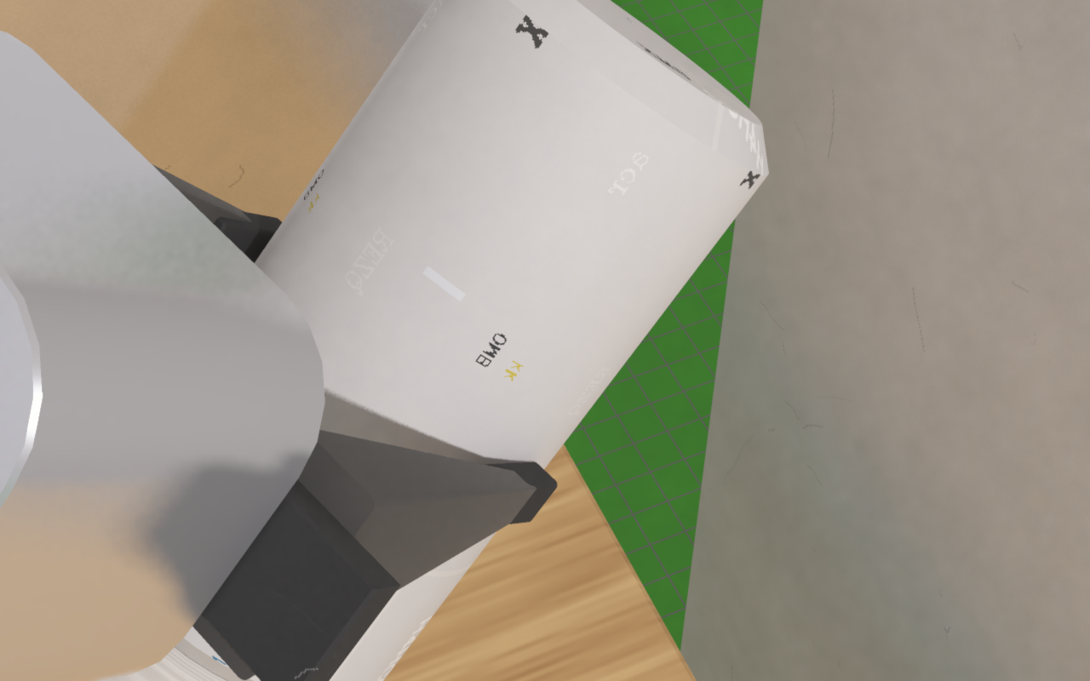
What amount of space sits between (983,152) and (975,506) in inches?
5.20

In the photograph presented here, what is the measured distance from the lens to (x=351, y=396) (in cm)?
27.9

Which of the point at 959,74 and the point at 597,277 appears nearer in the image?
the point at 597,277

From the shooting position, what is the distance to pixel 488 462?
0.29m

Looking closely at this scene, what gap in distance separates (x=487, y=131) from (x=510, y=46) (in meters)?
0.01

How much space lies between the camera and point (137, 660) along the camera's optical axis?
20.9cm

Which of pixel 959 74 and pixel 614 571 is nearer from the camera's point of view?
pixel 959 74

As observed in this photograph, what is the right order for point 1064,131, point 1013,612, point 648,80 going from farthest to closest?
point 1013,612 → point 1064,131 → point 648,80

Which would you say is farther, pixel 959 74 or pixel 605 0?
pixel 959 74

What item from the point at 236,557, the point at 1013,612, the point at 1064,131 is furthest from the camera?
the point at 1013,612

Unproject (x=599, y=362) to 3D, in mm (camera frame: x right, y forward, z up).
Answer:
(9, 288, -4)

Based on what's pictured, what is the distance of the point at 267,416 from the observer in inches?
7.72

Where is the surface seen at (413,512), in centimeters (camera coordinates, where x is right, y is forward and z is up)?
(-1.7, 22.7, -2.3)

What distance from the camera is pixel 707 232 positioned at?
0.28 meters

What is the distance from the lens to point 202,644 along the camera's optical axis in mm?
292

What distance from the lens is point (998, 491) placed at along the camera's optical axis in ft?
1.80

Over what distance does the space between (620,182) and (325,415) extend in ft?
0.20

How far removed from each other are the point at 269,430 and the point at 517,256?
0.271ft

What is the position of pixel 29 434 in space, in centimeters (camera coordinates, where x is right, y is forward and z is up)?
(-4.8, 16.2, -0.9)

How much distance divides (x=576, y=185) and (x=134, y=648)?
10.2 centimetres

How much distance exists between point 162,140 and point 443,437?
0.802ft

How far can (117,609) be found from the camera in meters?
0.20

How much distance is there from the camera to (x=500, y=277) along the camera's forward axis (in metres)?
0.27
